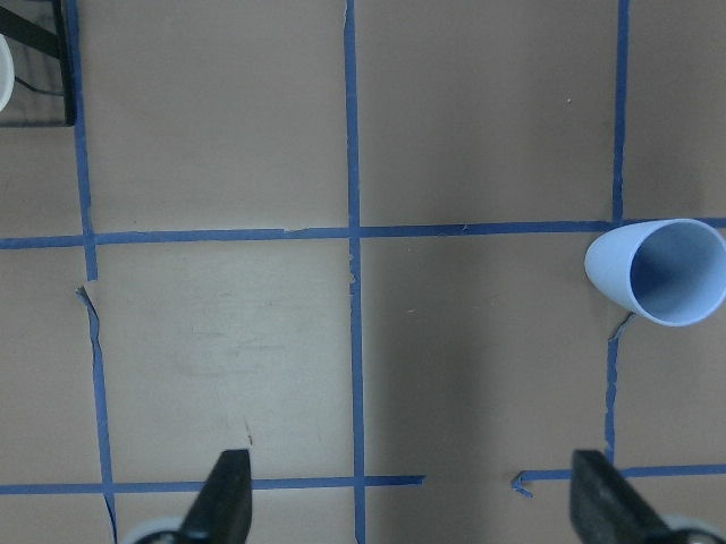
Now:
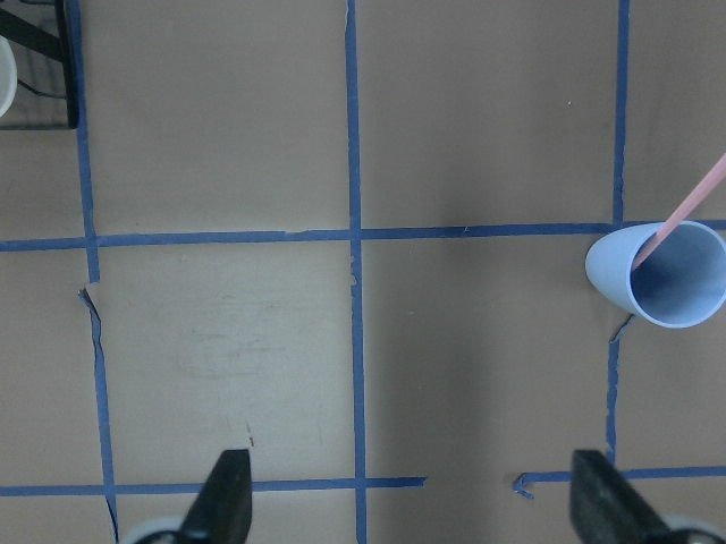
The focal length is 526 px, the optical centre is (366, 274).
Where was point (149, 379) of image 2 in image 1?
[147, 377]
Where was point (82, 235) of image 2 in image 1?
[80, 232]
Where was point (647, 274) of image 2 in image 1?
[646, 272]
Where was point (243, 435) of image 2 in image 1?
[242, 434]
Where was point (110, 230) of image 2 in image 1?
[108, 228]
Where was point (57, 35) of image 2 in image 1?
[54, 32]
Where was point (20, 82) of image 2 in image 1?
[18, 79]
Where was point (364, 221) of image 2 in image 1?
[363, 219]
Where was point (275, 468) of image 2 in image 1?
[273, 467]
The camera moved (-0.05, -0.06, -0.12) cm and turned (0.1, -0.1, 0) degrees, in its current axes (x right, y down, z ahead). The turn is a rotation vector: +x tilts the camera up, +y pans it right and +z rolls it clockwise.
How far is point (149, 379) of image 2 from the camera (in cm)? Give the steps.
In image 1: (147, 377)
Lens distortion: small
With the camera's turn undone = (147, 377) rotated by (-0.1, 0.1, 0) degrees = (148, 378)
Shift in x = 148 - 149 = -1 px, too small to triangulate
Depth by eye: about 48.9 cm
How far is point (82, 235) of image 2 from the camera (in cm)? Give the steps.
In image 1: (80, 232)
Lens distortion: small
With the camera's turn undone = (80, 232) rotated by (-0.1, 0.1, 0) degrees = (81, 233)
Shift in y = 233 - 235 = -2 px, too small to triangulate
Depth by eye: about 47.5 cm
